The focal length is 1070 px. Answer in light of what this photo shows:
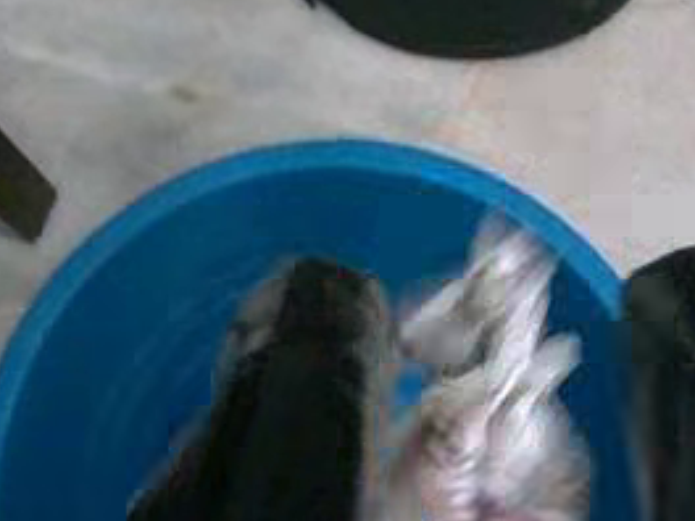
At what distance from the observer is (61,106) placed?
69.4 cm

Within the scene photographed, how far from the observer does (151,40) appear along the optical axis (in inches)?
27.70

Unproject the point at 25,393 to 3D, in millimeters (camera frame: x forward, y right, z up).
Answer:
(399, -117, -49)

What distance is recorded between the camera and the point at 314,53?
699 mm

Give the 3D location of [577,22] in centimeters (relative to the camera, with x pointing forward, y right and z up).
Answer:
(68.6, 15.1, 15.5)

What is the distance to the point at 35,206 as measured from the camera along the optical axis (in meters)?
0.66

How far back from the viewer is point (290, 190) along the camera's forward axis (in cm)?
43.7

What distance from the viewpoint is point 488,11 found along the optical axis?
687 millimetres

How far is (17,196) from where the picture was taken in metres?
0.63

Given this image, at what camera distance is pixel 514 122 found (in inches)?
26.89

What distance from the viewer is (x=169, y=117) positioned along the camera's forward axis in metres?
0.69
